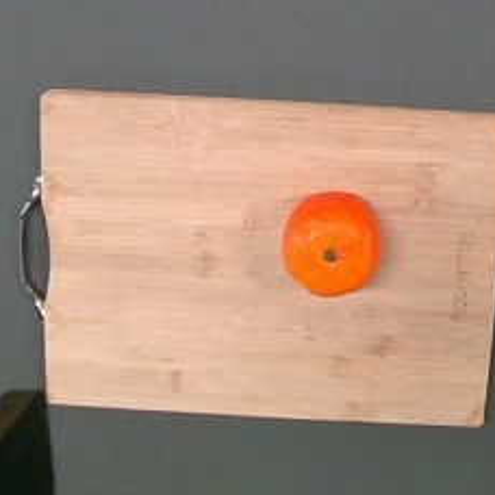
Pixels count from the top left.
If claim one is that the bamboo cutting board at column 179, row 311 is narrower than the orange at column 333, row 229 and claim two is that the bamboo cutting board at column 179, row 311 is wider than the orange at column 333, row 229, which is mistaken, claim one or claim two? Claim one
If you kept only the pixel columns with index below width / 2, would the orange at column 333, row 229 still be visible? No
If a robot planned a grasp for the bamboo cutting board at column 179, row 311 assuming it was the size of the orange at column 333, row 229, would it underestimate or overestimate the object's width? Underestimate
